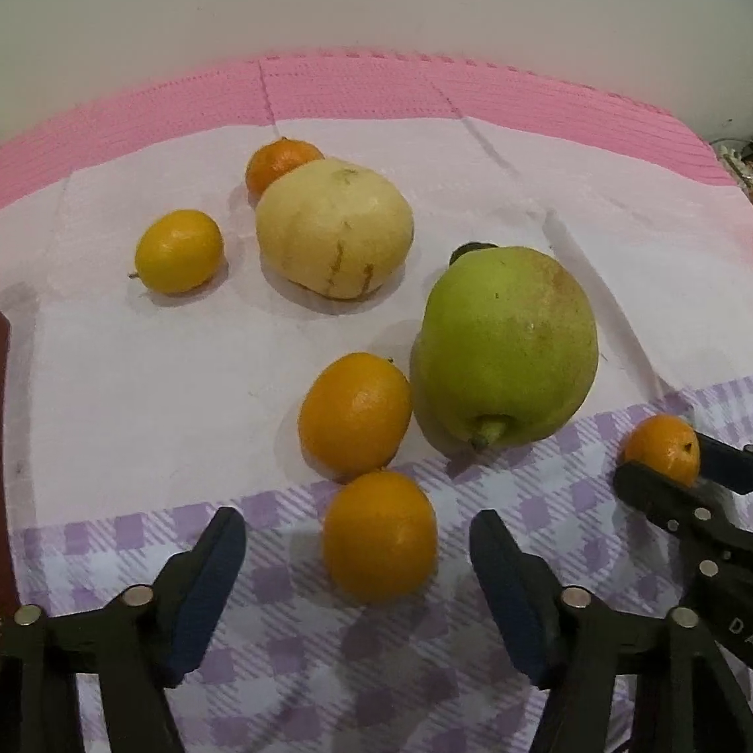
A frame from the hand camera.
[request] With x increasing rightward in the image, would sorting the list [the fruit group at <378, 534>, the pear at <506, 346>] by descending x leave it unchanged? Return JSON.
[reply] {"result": "no"}
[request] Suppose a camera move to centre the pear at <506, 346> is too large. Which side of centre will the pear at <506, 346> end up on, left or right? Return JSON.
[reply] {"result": "left"}
